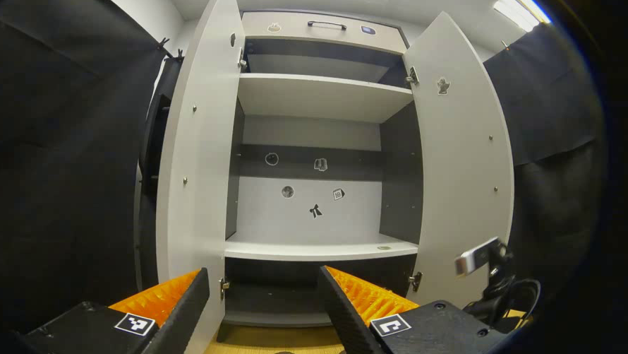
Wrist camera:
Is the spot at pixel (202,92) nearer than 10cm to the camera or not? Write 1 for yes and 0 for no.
0
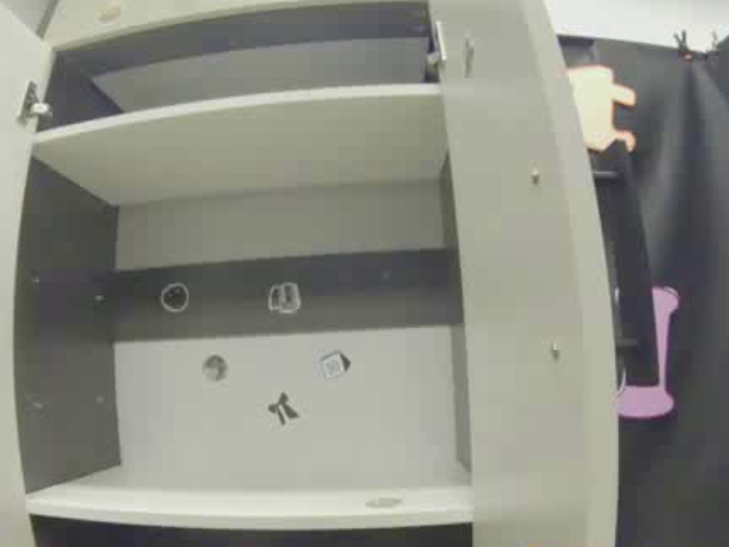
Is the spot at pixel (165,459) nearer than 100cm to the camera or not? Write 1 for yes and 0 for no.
1
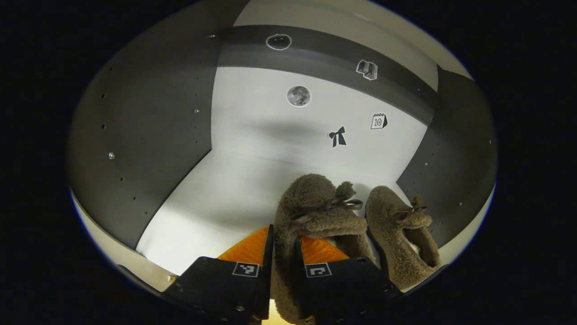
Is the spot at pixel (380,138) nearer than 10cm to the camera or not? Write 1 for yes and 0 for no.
0
